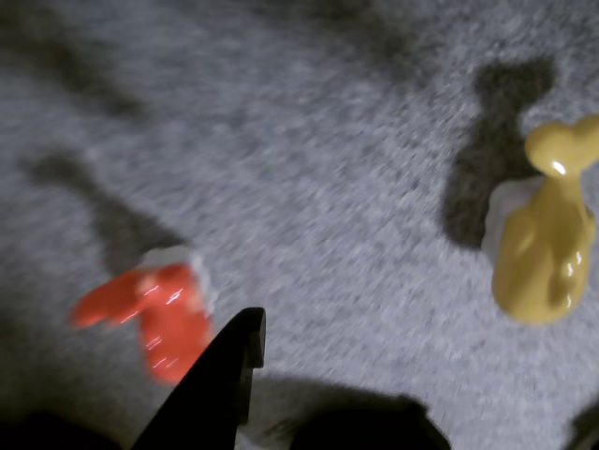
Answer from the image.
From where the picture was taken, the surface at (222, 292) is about 224 millimeters away.
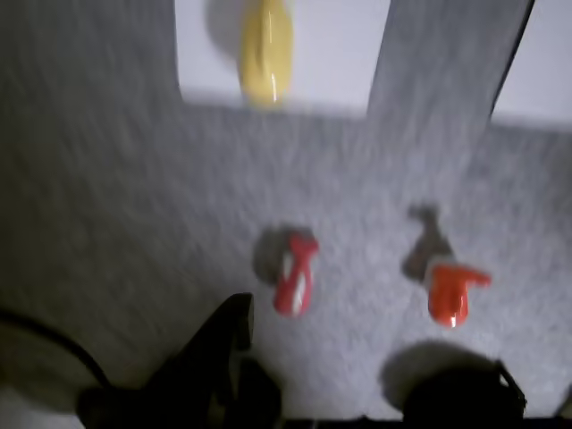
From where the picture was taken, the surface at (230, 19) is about 205 millimeters away.
